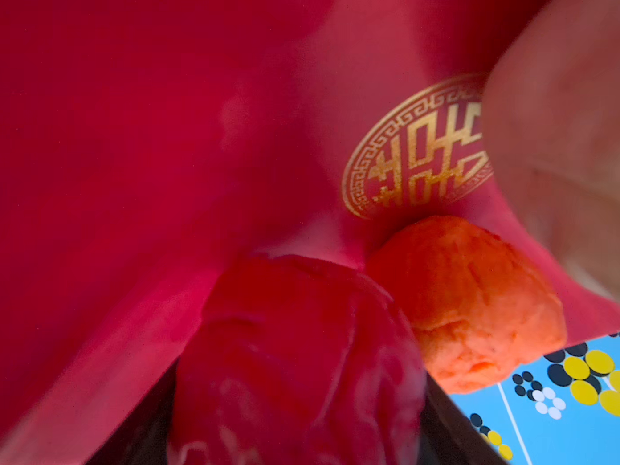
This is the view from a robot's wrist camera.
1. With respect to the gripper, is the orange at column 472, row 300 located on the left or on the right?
right
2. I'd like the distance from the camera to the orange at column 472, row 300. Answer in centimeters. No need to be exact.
~9 cm
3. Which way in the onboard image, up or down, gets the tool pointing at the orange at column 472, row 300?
up
